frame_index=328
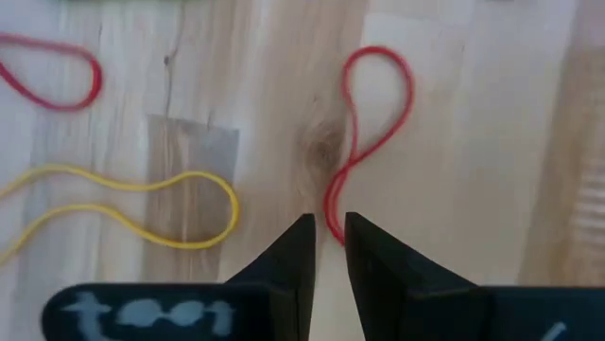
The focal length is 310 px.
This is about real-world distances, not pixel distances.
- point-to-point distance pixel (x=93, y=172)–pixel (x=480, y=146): 16.7 centimeters
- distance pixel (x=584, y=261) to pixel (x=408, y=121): 10.0 centimeters
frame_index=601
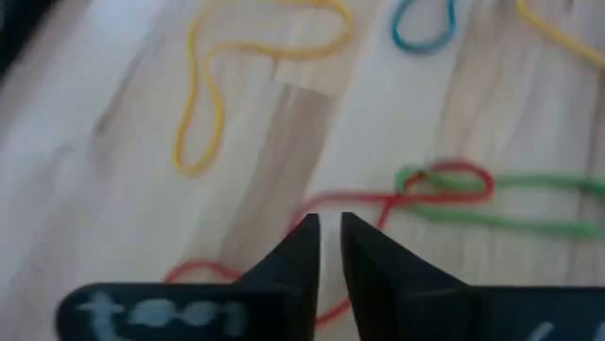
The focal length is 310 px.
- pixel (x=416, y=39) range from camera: 14.4 centimeters
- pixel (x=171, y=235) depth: 14.3 centimeters
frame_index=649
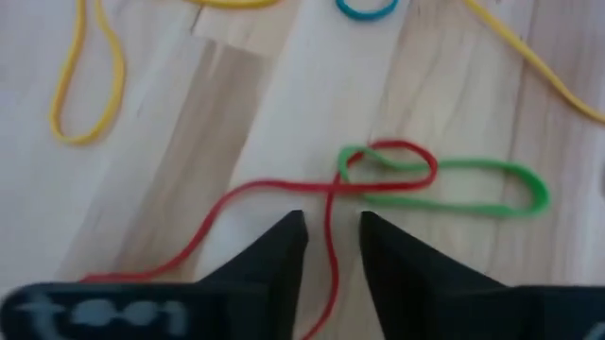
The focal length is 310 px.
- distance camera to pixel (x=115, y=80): 8.6 centimeters
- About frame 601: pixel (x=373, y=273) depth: 7.0 centimeters
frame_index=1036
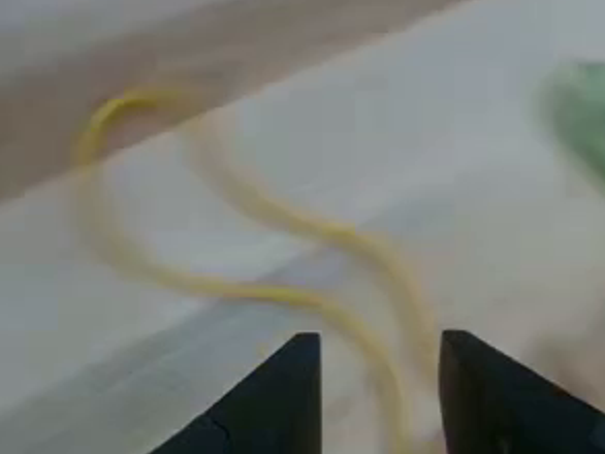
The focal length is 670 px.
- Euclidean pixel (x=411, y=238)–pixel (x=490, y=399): 9.1 centimeters
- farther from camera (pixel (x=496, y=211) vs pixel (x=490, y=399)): pixel (x=496, y=211)
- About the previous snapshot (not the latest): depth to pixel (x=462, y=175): 8.6 centimeters
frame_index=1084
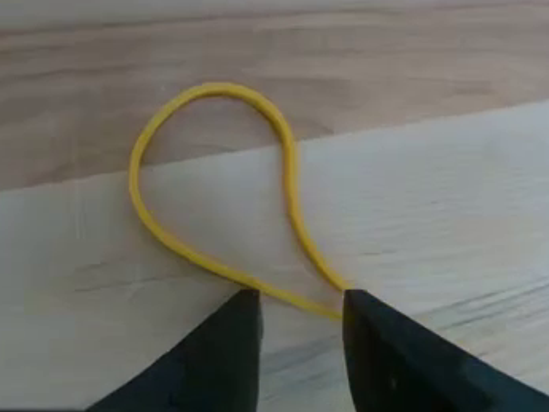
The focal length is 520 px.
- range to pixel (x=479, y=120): 12.4 centimeters
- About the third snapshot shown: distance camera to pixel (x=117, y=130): 8.5 centimeters
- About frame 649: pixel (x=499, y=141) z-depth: 8.8 centimeters
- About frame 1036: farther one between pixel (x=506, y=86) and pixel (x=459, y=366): pixel (x=506, y=86)
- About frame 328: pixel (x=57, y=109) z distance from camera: 12.9 centimeters
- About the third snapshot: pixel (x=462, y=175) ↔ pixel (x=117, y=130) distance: 9.8 centimeters
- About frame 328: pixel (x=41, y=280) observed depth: 13.3 centimeters
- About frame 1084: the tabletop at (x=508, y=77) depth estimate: 12.6 centimeters
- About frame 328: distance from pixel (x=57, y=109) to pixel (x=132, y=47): 4.2 centimeters
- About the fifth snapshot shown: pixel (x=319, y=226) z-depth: 11.4 centimeters
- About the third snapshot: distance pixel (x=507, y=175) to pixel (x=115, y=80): 11.5 centimeters
